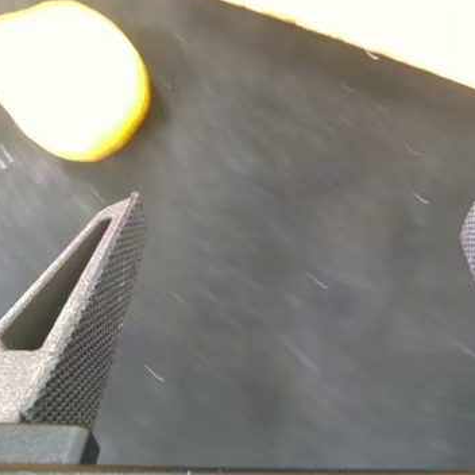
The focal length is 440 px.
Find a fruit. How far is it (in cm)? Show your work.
Location: (62, 78)
Opposite edges: (11, 118), (120, 30)
Apparent size = sqrt((120 - 11)^2 + (118 - 30)^2) = 140 px
Actual size ≈ 7.3 cm
Depth = focal length * actual size / apparent size = 440 * 7.3 / 140 = 22.9 cm
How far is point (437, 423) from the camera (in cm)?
24.2
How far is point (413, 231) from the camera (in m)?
0.251
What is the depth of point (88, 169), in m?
0.255
